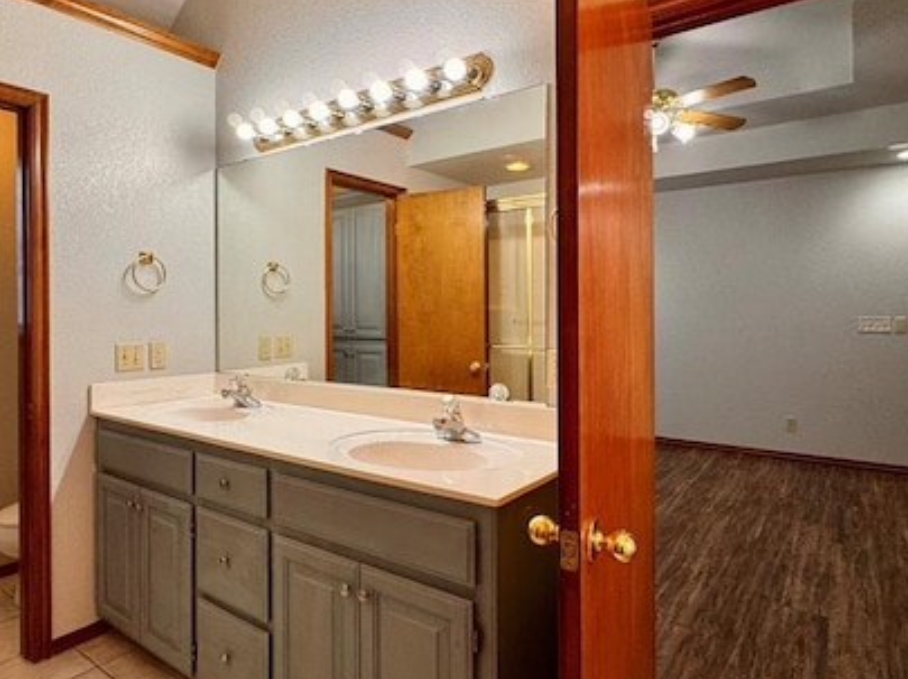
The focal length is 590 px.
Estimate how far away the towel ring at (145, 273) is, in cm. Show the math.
Opposite edges: (145, 250), (145, 297)
Actual span ≈ 19.3 cm
Span in the image = 297 - 250 = 47 px
Distance = focal length × actual span / span in the image = 590 × 19.3 / 47 = 242.3 cm
